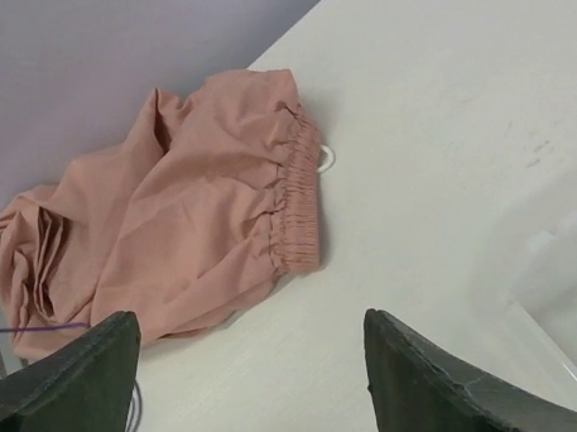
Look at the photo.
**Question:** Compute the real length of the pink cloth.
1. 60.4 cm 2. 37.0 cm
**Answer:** 2. 37.0 cm

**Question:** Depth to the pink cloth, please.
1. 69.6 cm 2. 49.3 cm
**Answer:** 2. 49.3 cm

